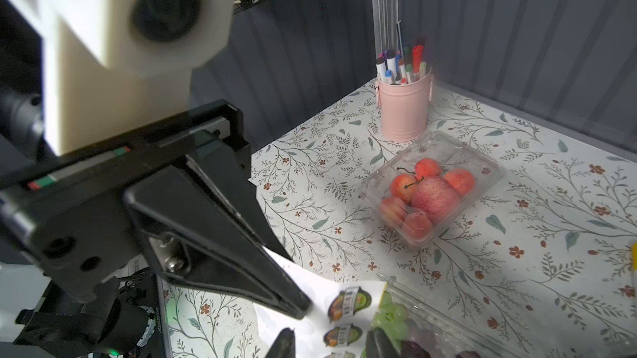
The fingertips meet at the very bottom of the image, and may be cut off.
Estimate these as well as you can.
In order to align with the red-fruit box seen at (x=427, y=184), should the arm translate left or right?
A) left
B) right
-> B) right
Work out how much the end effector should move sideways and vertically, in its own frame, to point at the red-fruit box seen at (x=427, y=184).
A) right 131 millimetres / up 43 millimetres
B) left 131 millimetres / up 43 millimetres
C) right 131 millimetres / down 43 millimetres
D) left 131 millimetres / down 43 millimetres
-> C) right 131 millimetres / down 43 millimetres
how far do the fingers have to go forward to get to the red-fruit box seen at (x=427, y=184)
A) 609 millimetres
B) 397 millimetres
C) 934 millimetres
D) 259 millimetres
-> D) 259 millimetres
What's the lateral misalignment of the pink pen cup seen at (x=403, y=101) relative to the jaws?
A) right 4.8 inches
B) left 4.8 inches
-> A) right 4.8 inches
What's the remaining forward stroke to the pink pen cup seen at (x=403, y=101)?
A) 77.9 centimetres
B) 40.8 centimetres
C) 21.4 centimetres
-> B) 40.8 centimetres
